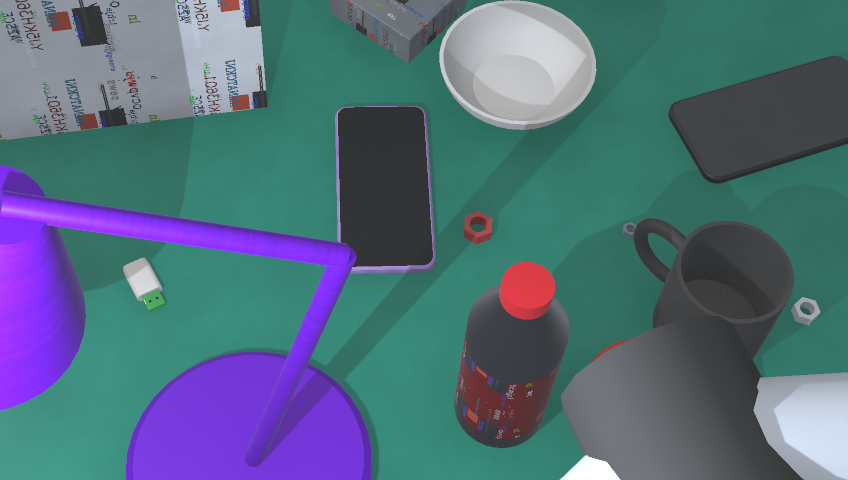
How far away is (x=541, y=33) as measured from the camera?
1.031 meters

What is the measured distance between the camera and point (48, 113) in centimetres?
95.9

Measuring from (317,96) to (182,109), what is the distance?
10.2cm

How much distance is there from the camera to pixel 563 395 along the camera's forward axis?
53.0 cm

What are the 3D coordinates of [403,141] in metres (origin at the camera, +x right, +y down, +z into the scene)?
(-0.015, -0.072, 0.983)

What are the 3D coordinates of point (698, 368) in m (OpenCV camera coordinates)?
(0.103, 0.048, 0.500)

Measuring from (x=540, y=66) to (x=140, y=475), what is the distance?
43.6cm

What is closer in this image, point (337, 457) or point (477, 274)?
point (337, 457)

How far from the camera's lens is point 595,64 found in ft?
3.264

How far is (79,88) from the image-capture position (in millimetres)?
942

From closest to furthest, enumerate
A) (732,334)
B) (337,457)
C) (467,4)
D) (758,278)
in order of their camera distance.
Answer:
1. (732,334)
2. (337,457)
3. (758,278)
4. (467,4)

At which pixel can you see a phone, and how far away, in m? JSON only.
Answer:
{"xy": [765, 120], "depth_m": 1.010}

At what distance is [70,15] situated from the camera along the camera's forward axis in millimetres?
877

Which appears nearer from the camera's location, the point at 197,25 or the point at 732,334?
the point at 732,334

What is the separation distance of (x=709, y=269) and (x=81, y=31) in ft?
1.500

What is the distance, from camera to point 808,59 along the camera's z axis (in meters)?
1.054

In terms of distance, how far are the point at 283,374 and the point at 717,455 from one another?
0.314m

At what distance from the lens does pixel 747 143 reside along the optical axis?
998 millimetres
